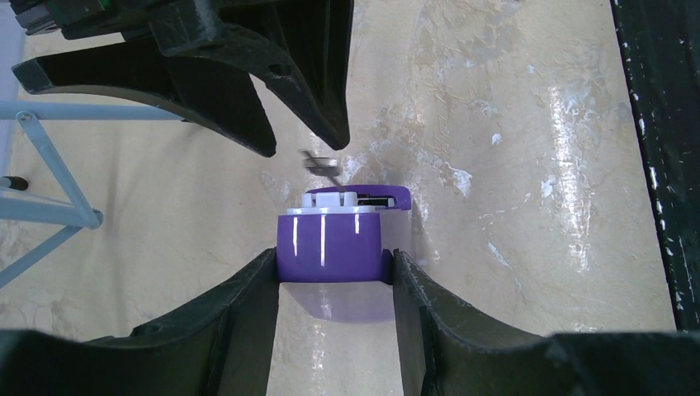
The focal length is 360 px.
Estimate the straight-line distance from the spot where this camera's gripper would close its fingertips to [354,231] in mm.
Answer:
28

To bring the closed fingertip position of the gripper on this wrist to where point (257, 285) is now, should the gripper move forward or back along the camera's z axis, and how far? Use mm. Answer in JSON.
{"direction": "back", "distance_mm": 42}

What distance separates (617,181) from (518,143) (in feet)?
0.264

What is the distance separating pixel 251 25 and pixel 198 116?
0.071 metres

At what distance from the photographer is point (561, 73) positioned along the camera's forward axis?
308 mm

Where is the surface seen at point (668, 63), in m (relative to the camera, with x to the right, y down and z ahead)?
(0.254, -0.111, 0.285)

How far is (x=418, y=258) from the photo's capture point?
1.026 feet

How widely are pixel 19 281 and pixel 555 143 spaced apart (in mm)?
603

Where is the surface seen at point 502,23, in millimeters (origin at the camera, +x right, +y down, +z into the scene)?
(137, -166, 329)

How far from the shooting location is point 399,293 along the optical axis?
11.6 centimetres

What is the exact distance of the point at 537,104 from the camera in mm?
309

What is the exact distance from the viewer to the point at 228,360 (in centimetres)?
8.1

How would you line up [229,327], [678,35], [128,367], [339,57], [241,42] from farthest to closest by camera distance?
1. [678,35]
2. [339,57]
3. [241,42]
4. [229,327]
5. [128,367]

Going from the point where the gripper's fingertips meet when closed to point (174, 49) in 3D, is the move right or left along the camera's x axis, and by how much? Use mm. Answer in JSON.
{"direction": "left", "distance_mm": 43}

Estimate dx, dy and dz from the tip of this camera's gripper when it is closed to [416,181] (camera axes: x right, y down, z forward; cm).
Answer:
(6.3, -4.2, 17.6)

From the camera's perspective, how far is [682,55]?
0.928 feet

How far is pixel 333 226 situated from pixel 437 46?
0.280 meters

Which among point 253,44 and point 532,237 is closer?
point 253,44

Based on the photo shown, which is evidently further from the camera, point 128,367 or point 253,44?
point 253,44

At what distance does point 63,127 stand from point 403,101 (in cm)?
43.1

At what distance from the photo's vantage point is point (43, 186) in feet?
1.436

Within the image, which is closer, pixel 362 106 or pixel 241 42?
pixel 241 42

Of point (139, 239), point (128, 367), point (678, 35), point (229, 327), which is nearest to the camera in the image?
point (128, 367)

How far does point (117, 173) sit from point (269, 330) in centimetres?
39.1

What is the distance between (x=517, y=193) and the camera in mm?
301

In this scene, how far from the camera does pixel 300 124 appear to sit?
363mm

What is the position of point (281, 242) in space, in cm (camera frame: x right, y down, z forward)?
(-2.7, 1.5, 12.9)
